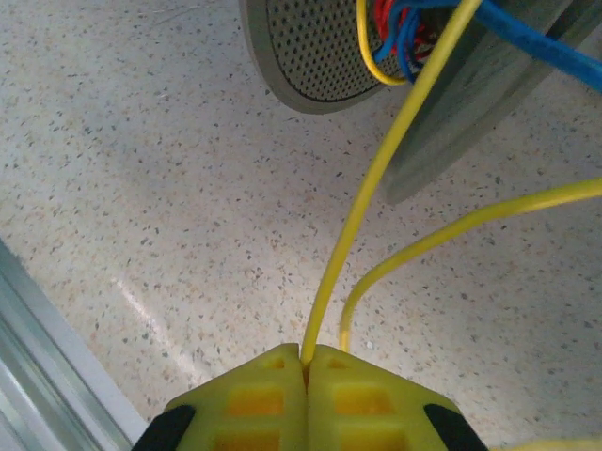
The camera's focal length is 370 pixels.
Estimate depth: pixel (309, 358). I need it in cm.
8.2 centimetres
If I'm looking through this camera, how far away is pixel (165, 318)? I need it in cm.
22.3 centimetres
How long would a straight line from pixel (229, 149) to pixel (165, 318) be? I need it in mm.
112 millimetres
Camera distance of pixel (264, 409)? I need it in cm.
7.4 centimetres
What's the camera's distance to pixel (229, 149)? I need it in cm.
23.7 centimetres
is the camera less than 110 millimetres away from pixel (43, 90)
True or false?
false
